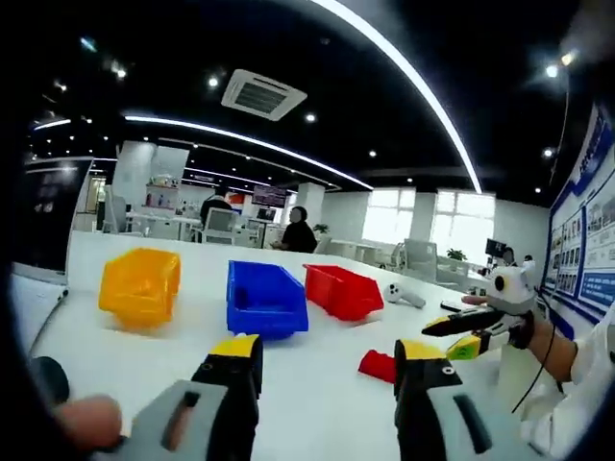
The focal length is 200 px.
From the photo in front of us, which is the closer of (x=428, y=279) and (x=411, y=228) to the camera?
(x=428, y=279)

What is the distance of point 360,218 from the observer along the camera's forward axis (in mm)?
5411

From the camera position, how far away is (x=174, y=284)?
283 mm

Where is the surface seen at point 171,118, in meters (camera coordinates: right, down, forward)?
(-2.691, -2.320, 2.356)

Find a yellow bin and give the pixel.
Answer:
(139, 286)

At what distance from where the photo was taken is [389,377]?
0.200m

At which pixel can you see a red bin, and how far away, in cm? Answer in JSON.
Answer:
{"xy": [343, 290], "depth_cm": 37.4}

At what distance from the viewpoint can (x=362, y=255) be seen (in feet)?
15.552

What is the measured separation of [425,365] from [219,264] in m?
0.653

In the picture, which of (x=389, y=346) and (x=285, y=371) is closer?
(x=285, y=371)

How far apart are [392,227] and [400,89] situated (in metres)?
3.613

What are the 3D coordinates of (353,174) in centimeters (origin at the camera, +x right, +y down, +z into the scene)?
(82.7, -183.2, 486.3)

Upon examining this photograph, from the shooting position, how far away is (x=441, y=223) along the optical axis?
4046 millimetres

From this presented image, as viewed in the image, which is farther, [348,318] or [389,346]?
[348,318]

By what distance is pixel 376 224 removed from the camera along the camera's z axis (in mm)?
5263

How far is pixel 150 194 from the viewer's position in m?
2.632

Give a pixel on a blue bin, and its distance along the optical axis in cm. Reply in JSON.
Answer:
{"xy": [263, 298], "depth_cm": 38.2}

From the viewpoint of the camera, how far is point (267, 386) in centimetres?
17.0

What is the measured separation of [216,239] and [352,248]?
3024 millimetres

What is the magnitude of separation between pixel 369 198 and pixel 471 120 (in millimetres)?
3848
